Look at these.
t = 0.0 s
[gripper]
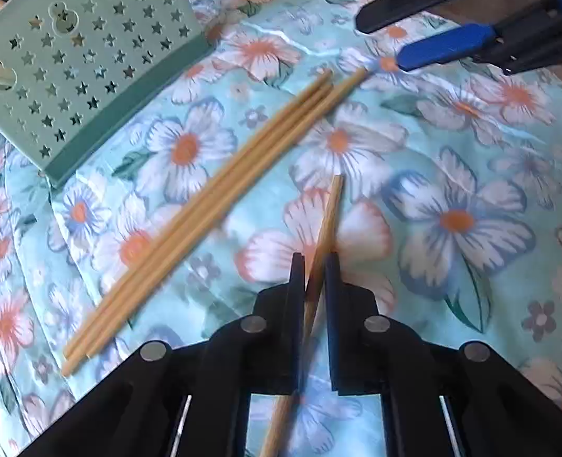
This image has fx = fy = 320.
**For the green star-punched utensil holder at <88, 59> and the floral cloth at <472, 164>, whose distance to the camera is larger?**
The green star-punched utensil holder

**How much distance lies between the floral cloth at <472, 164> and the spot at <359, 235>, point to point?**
7.5 cm

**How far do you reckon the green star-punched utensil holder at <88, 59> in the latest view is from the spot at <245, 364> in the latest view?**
22.7 cm

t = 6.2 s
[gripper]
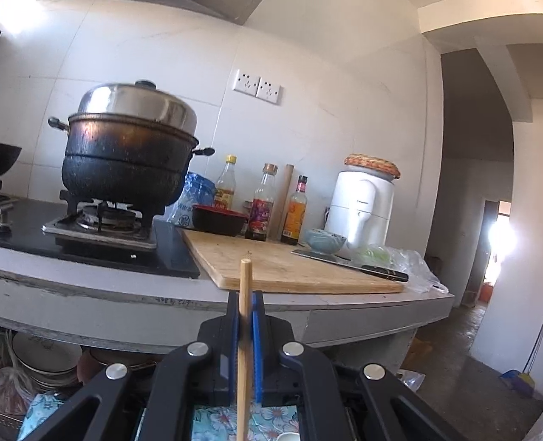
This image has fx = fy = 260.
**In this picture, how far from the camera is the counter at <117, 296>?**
23.6 cm

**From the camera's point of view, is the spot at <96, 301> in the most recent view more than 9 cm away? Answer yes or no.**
Yes

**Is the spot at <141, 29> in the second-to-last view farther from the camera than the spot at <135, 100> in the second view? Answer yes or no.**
No

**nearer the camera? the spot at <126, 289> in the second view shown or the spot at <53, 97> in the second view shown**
The spot at <126, 289> in the second view shown

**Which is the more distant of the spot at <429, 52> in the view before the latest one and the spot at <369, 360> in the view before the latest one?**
The spot at <429, 52> in the view before the latest one

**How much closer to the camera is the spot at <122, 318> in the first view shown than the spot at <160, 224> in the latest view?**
53.0 cm

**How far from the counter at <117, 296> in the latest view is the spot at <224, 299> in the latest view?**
12.7 cm

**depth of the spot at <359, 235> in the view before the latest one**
13.8 cm

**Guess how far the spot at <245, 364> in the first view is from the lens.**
7.3 cm

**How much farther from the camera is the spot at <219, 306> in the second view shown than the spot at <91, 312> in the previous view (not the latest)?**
14.1 cm

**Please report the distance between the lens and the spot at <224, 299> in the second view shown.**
30.2 cm

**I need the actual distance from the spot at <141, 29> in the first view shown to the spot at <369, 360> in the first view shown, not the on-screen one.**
24.9 cm

